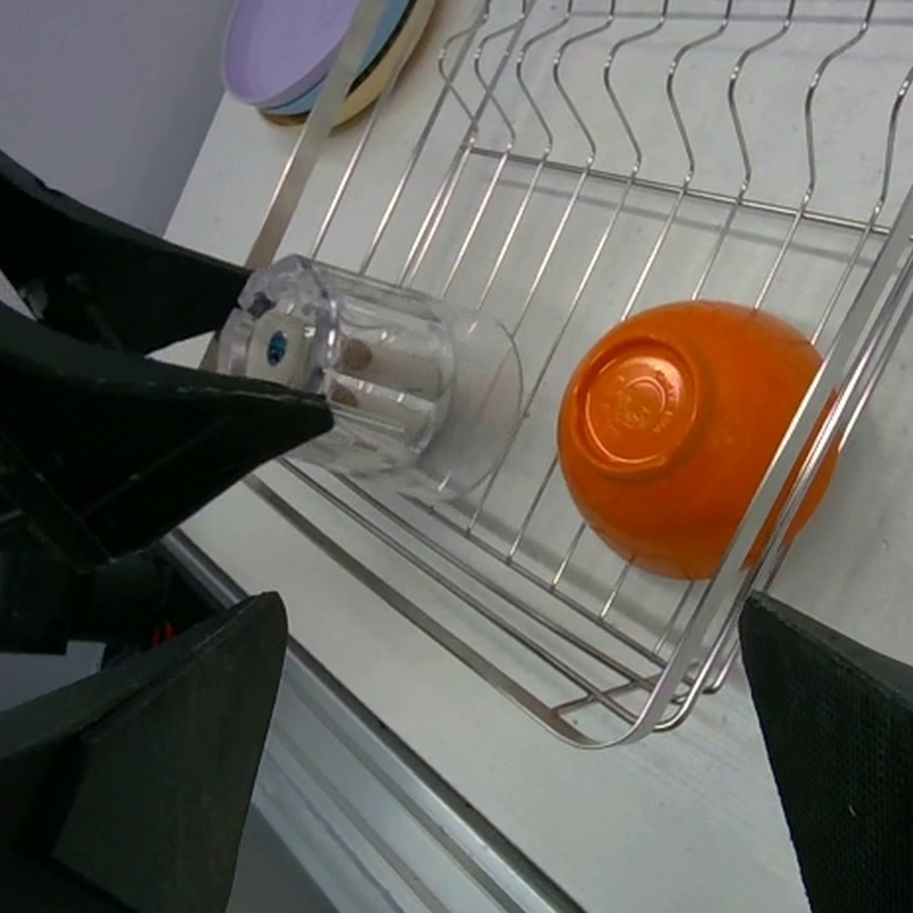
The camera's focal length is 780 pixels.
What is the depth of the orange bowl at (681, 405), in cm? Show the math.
True size ≈ 10.1 cm
Edge pixels: (610, 543), (730, 305)
Size in pixels = √((730 - 610)² + (543 - 305)²) = 267 px
Depth = focal length × true size / size in pixels = 780 × 10.1 / 267 = 29.5 cm
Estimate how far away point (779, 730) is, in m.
0.125
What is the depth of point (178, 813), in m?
0.100
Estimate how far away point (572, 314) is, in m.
0.407
